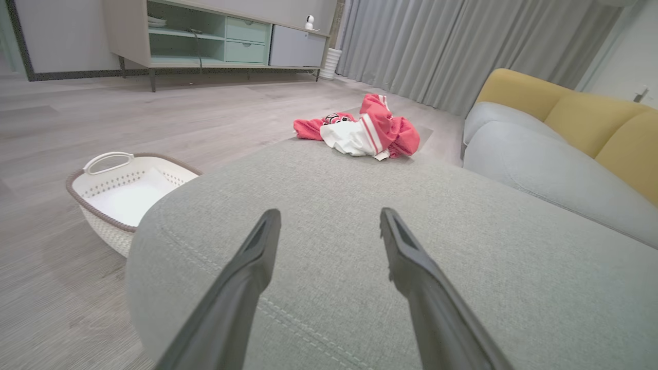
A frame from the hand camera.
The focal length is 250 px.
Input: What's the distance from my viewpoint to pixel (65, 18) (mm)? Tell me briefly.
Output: About 1231 millimetres from the camera.
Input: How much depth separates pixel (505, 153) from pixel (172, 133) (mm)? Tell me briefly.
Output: 263 millimetres.
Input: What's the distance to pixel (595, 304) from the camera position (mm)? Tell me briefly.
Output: 242 millimetres, roughly.
